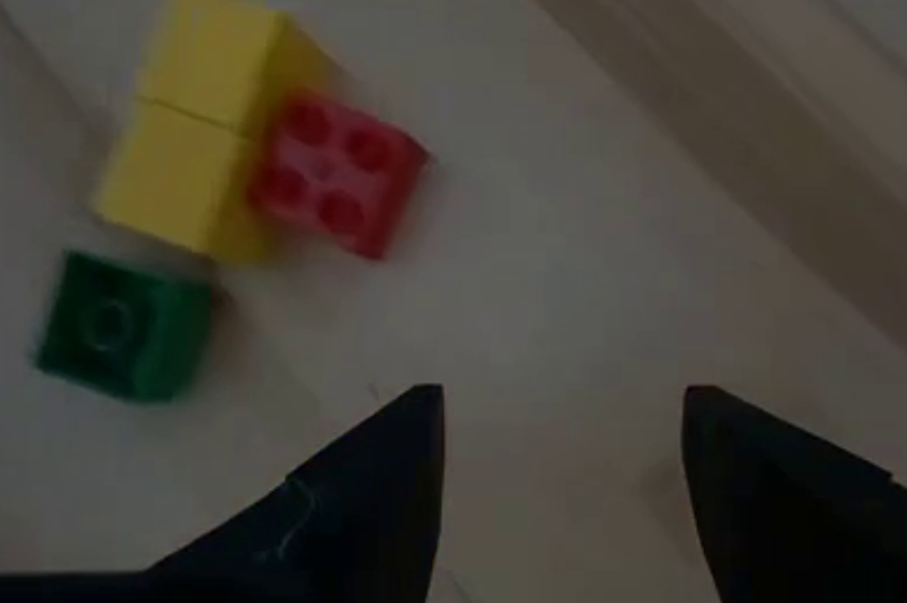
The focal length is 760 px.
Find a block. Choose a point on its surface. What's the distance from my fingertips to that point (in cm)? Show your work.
Where the fingertips would meet: at (572, 413), depth ≈ 10.9 cm
Block: at (342, 162), depth ≈ 18.0 cm
Forward = object depth − fingertip depth = 18.0 − 10.9 = 7.1 cm
Right of the fingertips ≈ -4.8 cm
Down from the fingertips ≈ -4.7 cm
Straight-line distance = √(forward² + right² + down²) = √(7.1² + (-4.8)² + (-4.7)²) = 9.8 cm
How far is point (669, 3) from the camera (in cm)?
19.0
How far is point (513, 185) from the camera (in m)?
0.194
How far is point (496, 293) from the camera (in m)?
0.192
